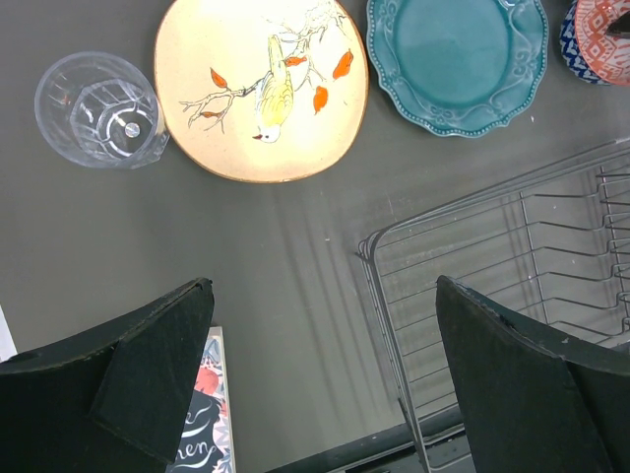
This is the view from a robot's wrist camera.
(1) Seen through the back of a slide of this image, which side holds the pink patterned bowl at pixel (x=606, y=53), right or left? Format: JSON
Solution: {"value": "left"}
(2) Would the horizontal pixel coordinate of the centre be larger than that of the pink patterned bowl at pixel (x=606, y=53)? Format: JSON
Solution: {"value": "no"}
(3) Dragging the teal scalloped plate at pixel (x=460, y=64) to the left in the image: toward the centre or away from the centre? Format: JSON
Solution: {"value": "toward the centre"}
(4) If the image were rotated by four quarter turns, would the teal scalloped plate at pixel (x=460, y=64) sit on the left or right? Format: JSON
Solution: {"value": "right"}
